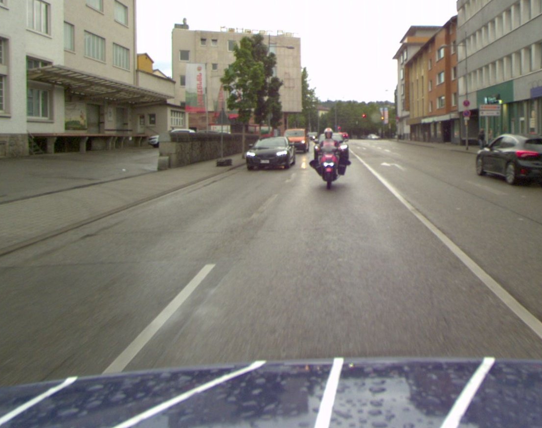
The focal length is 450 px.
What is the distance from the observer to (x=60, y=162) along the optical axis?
22.6 m

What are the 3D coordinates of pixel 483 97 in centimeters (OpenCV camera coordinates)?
(1786, -958, 3414)

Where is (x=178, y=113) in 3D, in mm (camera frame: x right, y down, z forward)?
(-9549, -10911, 48558)

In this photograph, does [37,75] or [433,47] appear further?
[433,47]

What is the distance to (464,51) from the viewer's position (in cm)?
3878

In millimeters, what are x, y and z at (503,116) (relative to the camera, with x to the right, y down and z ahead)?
(17708, -7217, 30886)

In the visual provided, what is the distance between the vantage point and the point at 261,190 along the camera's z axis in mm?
13547

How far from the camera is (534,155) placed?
391 inches

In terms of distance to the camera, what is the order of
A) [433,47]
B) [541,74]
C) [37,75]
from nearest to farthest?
[541,74] → [37,75] → [433,47]

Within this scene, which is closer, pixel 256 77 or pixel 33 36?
pixel 256 77

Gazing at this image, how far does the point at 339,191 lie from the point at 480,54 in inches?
1184

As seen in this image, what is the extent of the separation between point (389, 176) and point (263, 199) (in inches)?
211

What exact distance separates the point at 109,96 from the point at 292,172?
87.5ft

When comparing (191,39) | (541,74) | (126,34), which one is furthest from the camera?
(191,39)

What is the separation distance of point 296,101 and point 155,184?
50.8m

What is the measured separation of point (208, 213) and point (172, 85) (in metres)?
47.7

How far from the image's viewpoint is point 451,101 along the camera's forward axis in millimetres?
44358

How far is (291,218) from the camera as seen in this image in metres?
8.95

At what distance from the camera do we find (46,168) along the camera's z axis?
19.8 m

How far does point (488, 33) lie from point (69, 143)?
32.7m

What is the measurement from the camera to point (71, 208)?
10.9 m

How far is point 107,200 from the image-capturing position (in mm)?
12115
